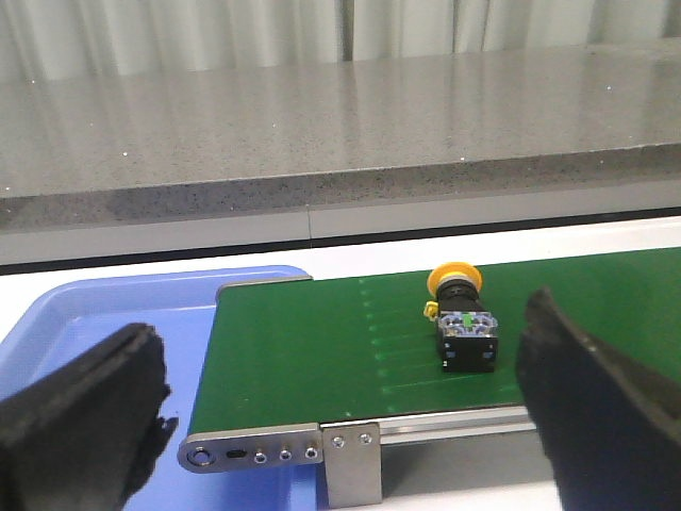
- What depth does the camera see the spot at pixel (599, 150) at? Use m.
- 0.580 m
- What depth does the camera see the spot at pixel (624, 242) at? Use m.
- 0.589 m
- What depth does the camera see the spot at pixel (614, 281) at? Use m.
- 0.403 m
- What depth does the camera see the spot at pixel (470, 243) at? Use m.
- 0.606 m
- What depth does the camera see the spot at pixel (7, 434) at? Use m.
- 0.063 m
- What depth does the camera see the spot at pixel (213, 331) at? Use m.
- 0.385 m
